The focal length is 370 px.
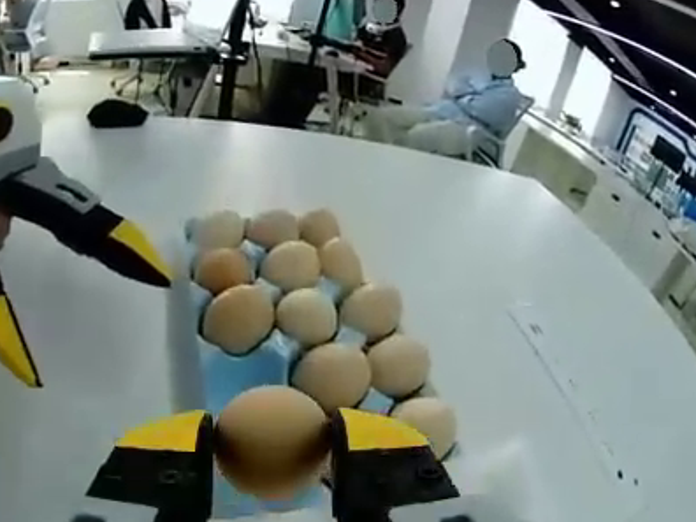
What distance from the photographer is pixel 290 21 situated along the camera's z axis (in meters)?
3.506

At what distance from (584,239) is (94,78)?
4.201 m

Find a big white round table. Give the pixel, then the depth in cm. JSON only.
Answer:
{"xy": [529, 262], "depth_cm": 52.7}

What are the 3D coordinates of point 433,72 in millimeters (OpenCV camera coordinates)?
(1094, -2159, 3895)

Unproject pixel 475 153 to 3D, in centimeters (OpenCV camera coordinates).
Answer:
(72.9, -57.5, 192.4)

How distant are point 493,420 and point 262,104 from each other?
7.920ft

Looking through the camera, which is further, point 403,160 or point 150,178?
point 403,160

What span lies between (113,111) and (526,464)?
0.653 meters

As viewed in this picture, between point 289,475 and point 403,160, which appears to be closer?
point 289,475

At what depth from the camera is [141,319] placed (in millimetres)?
236

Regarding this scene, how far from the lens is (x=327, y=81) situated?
2047 mm

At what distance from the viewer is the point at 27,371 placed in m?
0.111

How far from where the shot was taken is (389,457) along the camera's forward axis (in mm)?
82

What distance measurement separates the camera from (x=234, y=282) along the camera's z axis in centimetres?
23.7

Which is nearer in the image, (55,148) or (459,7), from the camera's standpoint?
(55,148)

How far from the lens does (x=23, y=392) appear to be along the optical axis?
0.501 feet

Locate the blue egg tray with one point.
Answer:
(188, 266)

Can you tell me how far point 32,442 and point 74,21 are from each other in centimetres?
481.5

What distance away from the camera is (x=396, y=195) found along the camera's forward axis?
54.8 centimetres
